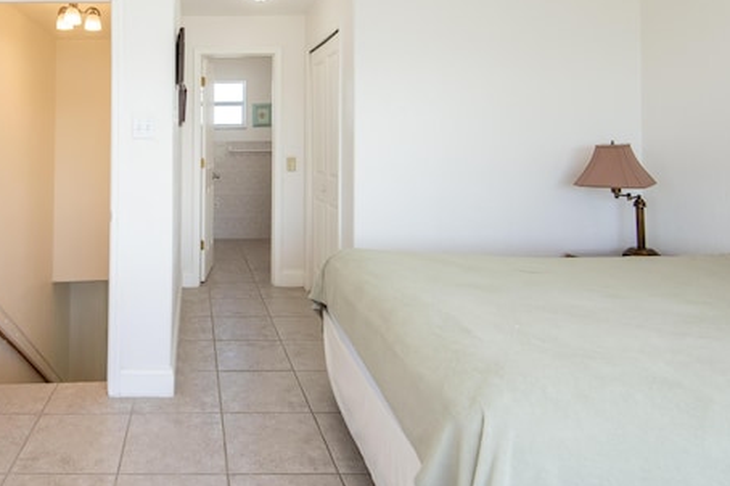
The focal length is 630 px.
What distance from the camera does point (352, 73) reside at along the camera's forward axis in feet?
11.9

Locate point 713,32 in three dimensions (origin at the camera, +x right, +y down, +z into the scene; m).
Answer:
(1.73, -1.04, 3.06)

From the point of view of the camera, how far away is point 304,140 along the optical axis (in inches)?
207

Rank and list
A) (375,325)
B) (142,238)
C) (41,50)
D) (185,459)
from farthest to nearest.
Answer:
(41,50) > (142,238) > (185,459) > (375,325)

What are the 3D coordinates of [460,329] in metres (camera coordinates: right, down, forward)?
(0.23, 0.21, 1.55)

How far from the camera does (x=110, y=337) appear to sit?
306 cm

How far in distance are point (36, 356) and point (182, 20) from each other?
2.86 m

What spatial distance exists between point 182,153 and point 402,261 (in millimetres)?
3210

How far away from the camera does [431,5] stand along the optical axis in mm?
3545

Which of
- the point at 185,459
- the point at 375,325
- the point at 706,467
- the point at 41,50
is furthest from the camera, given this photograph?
the point at 41,50

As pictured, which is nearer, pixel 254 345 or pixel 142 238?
pixel 142 238

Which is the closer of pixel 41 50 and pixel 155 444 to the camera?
pixel 155 444

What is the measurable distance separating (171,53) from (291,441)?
186 cm

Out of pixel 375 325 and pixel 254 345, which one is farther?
pixel 254 345

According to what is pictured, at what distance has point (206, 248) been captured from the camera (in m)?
5.54

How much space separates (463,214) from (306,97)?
211 centimetres

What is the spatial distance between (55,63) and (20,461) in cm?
400

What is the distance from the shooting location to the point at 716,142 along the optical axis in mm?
3096

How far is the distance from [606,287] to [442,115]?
1.77 meters

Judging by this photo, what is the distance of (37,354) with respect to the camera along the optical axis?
4.94 metres

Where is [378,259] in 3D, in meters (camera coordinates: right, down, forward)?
(0.06, 0.07, 2.55)

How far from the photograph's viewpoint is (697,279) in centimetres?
227

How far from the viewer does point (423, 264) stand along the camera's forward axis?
2481 mm
